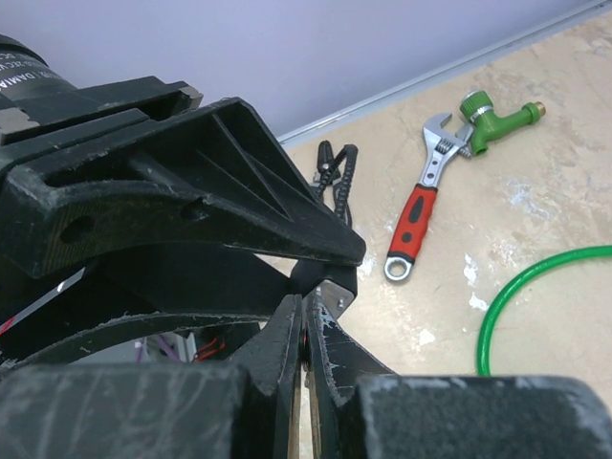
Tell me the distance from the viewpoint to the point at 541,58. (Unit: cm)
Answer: Around 59.3cm.
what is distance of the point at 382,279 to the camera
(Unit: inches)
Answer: Around 19.7in.
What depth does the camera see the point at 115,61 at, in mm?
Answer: Around 533mm.
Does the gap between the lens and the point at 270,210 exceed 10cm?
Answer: Yes.
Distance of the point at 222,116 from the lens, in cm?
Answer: Around 15.4cm.
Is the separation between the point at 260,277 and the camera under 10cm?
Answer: No.
